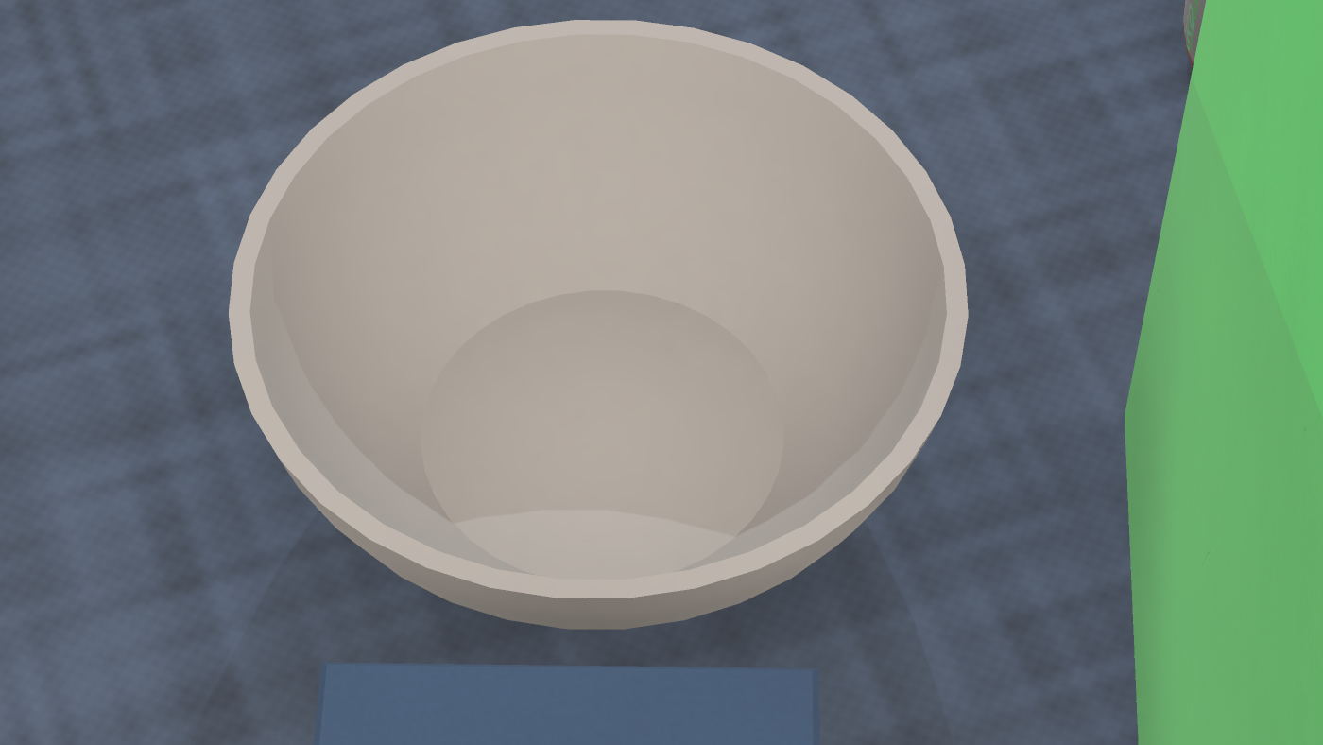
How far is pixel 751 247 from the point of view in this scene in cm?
48.4

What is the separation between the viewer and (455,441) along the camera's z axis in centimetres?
47.3

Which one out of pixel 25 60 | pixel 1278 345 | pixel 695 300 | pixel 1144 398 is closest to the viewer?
pixel 1278 345

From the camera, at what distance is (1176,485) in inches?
16.40

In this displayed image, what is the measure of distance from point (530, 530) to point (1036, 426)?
0.079 metres

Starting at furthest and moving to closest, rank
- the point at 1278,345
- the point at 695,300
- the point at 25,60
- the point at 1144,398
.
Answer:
the point at 25,60 → the point at 695,300 → the point at 1144,398 → the point at 1278,345

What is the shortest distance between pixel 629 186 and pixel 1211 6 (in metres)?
0.115

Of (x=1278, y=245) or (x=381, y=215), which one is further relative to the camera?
(x=381, y=215)

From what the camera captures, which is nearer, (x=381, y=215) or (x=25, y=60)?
(x=381, y=215)

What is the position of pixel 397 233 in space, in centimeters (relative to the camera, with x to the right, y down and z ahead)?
(-4.0, -2.1, 47.8)

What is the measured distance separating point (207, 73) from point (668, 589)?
0.153 m

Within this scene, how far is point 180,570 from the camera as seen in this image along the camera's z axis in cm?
46.4

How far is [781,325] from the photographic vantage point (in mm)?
481

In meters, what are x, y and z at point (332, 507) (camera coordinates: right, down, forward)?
(-0.044, 0.018, 0.424)

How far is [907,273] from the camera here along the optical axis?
1.512 feet

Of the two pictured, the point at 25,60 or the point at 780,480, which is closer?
the point at 780,480

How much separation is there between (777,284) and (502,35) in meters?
0.056

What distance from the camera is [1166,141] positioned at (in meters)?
0.514

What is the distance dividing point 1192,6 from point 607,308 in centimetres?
11.0

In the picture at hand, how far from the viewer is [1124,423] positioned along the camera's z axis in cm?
48.0

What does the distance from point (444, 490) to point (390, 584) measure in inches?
0.64

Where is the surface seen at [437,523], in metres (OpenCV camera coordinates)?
(-0.033, 0.022, 0.461)

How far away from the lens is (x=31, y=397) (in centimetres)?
48.3
